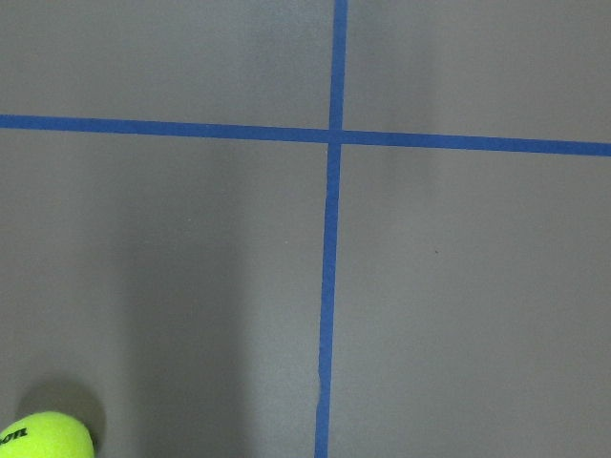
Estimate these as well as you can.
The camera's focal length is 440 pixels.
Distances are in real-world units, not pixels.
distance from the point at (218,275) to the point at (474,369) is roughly 21.2 centimeters
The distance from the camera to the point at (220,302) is 33.7 centimeters.
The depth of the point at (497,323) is 34.1 centimeters.
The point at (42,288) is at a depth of 33.3 centimeters.
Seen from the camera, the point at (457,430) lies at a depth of 34.4 centimeters.
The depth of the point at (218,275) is 33.6 centimeters.
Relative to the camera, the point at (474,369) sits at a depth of 34.3 centimeters.
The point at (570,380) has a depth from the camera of 34.4 centimeters.
